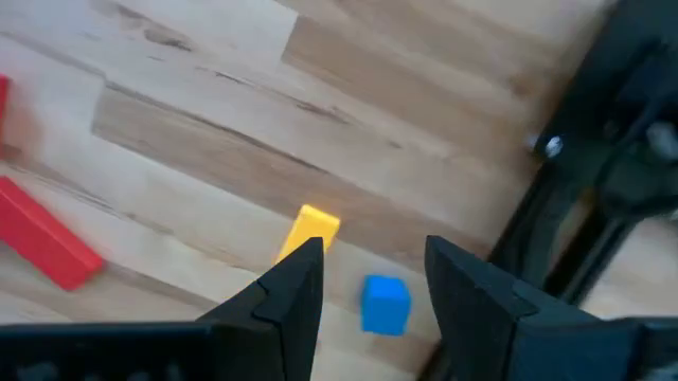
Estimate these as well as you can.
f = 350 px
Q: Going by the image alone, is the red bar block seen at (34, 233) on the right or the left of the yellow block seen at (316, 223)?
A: left
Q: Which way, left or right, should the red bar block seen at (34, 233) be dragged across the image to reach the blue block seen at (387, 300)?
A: right
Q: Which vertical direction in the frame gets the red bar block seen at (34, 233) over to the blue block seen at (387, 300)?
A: down
